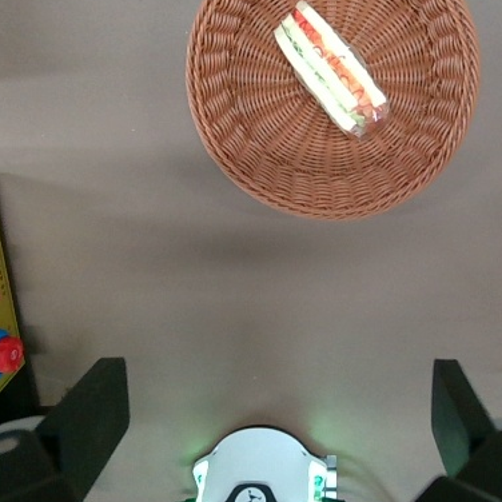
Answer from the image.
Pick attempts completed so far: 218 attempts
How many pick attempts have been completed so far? 218 attempts
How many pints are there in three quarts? 6 pints
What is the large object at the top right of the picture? A wicker basket
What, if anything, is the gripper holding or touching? Nothing
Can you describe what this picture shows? A robot's open gripper faces a grey surface with a wrapped sandwich in a round wicker basket, a white device with green lights, and part of a yellow object with a red piece.
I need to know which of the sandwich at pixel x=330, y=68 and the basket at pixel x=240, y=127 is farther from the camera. basket
